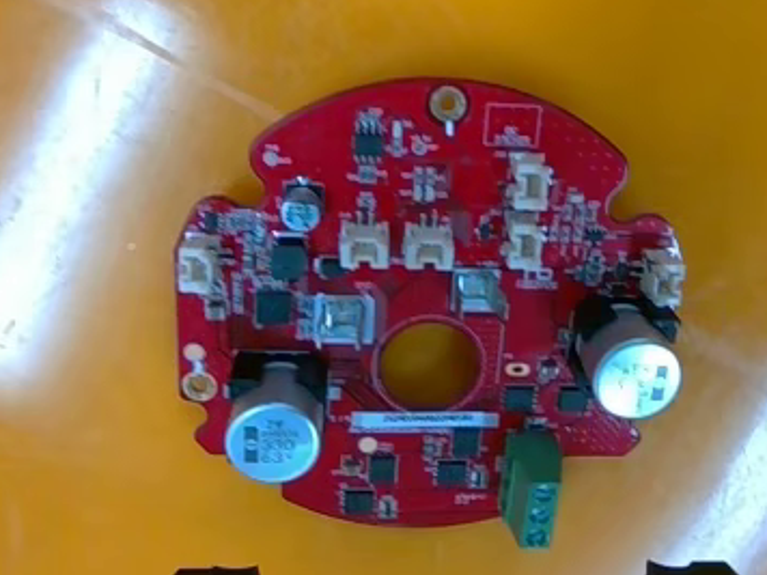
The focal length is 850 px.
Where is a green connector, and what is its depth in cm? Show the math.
Location: (533, 479)
Endpoints: (523, 545), (538, 430)
Span in pixels = sqrt((538 - 523)**2 + (545 - 430)**2) = 116 px
Physical span ~ 2.1 cm
Distance = focal length * physical span / span in pixels = 850 * 2.1 / 116 = 15.4 cm
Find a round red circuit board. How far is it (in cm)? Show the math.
Location: (503, 220)
Endpoints: (177, 301), (582, 301)
Span in pixels = 582 - 177 = 405 px
Physical span ~ 7.3 cm
Distance = focal length * physical span / span in pixels = 850 * 7.3 / 405 = 15.3 cm
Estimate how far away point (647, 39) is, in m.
0.160
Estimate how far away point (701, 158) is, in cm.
16.5
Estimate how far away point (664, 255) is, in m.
0.155
